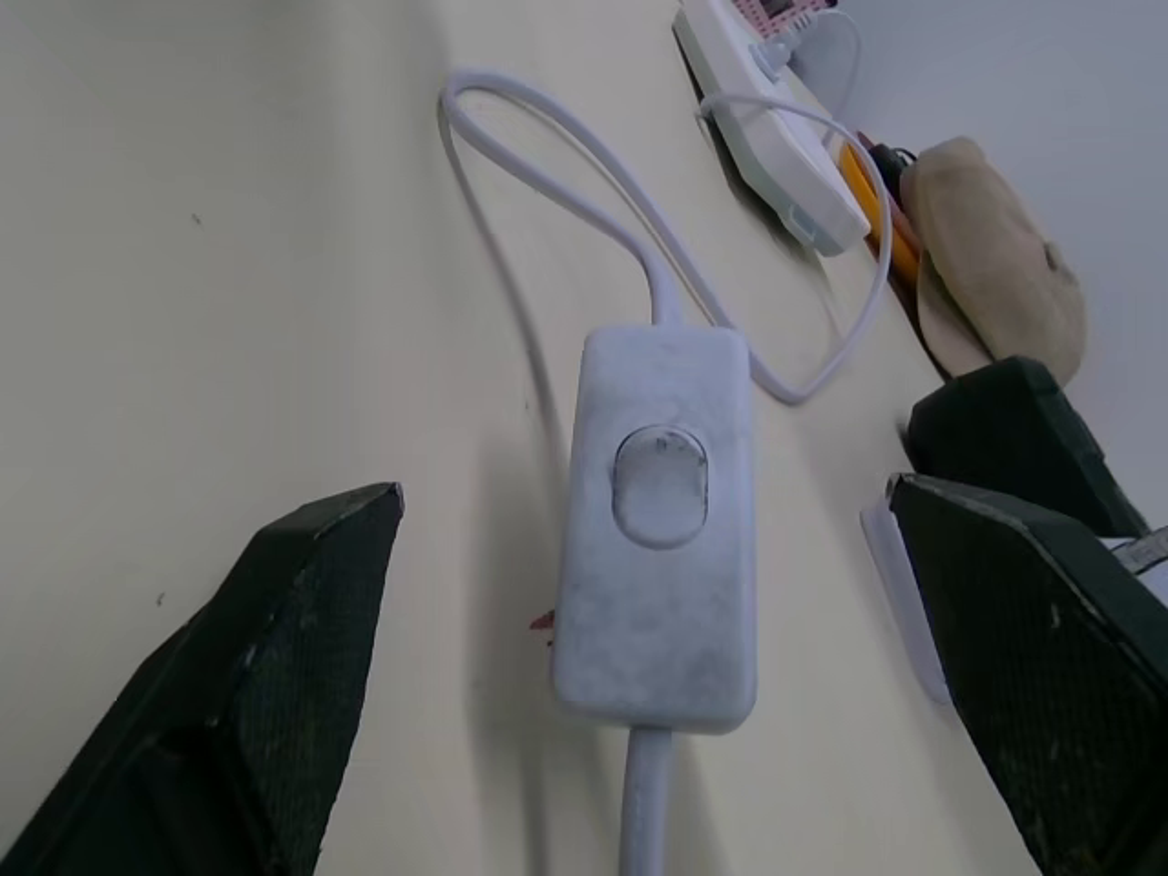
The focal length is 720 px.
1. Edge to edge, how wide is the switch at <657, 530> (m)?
0.013 m
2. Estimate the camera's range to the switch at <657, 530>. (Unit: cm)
9.6 cm
